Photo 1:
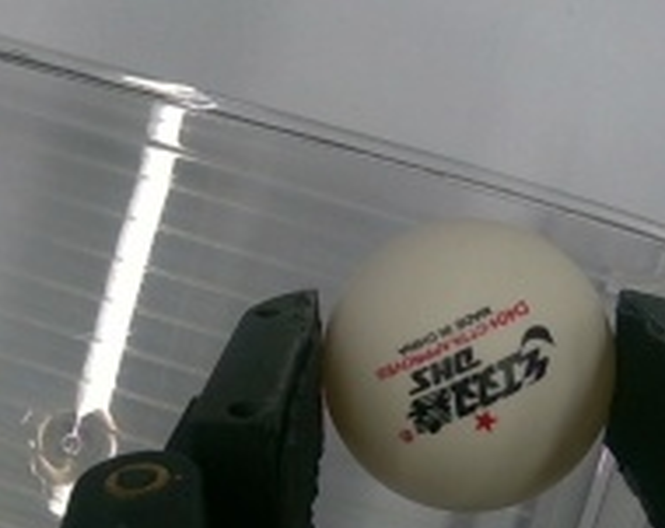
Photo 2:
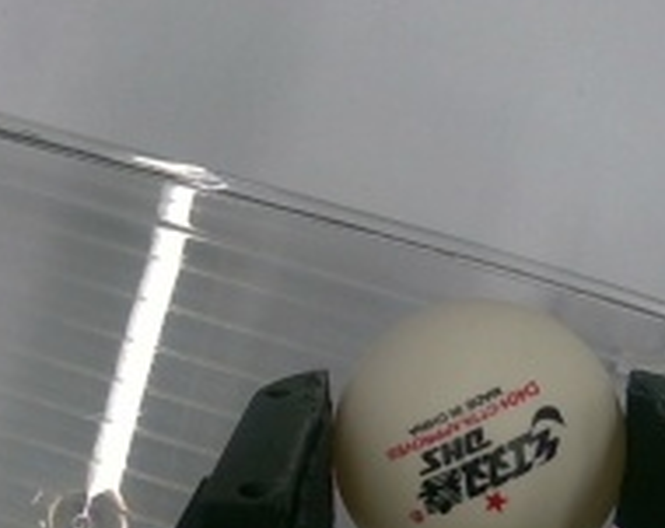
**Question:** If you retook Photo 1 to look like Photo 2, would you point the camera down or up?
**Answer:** up

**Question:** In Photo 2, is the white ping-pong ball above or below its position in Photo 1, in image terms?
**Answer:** below

